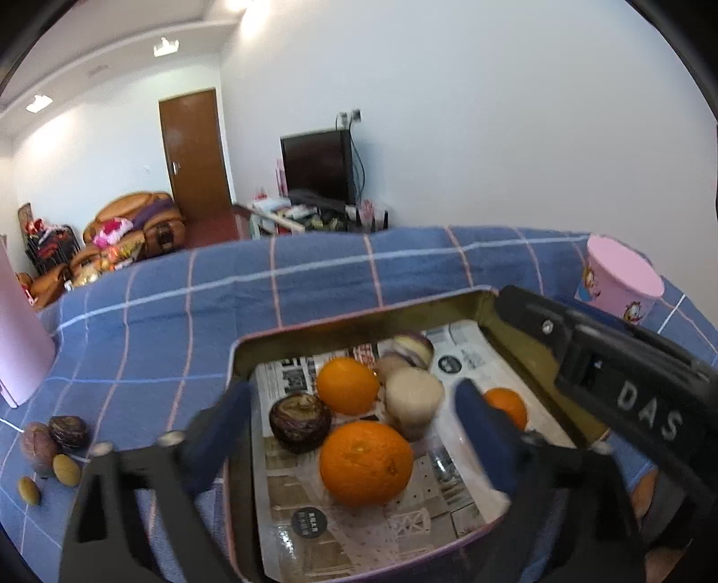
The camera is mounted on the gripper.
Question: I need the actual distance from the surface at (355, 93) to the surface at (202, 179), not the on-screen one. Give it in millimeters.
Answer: 3193 millimeters.

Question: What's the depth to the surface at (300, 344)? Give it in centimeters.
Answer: 18.9 centimeters.

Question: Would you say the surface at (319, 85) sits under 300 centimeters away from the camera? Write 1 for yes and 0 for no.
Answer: 1

